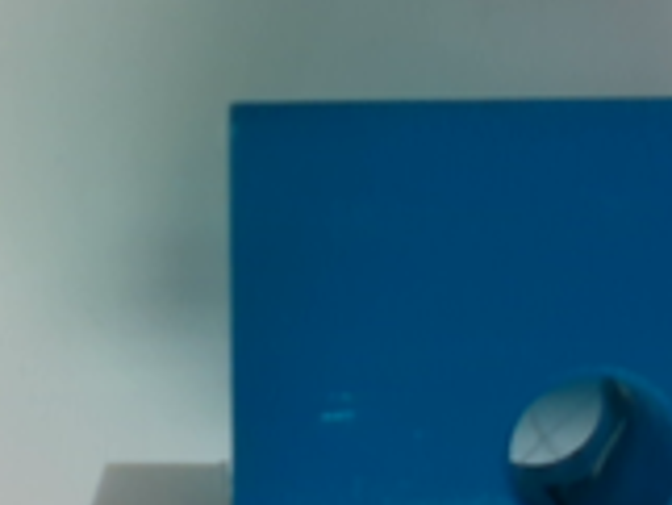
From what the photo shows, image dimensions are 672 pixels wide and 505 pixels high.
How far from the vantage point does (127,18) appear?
17.7 cm

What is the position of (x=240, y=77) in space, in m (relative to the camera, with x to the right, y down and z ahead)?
(-0.013, -0.025, 0.179)

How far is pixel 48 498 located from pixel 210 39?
69 mm

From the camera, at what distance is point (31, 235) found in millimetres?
180

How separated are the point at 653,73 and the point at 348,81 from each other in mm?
42

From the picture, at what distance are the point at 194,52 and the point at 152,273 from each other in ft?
0.10

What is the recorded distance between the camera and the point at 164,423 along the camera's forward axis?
7.21 inches

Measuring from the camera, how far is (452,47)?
180 millimetres

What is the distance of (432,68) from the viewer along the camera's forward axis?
180 millimetres

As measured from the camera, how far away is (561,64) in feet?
0.59

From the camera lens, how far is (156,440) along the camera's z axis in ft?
0.60

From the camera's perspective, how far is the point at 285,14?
0.18m

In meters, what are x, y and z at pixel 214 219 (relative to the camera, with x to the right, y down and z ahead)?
(-0.017, -0.005, 0.181)

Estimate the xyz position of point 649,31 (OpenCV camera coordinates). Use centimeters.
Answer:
(4.4, -3.1, 18.1)

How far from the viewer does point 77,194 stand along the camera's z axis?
179 mm

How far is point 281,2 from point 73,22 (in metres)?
0.03
